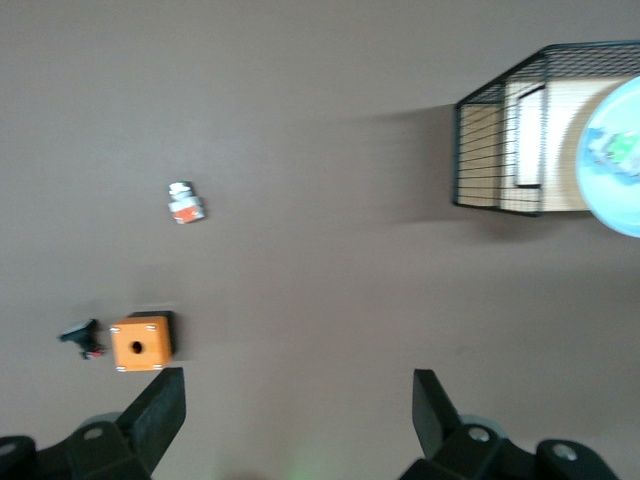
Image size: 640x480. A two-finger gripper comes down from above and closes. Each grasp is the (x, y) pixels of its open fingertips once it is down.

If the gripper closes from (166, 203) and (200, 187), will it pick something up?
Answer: Yes

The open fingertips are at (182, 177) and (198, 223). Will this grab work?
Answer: Yes

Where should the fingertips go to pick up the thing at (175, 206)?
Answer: [[181, 175], [193, 228]]

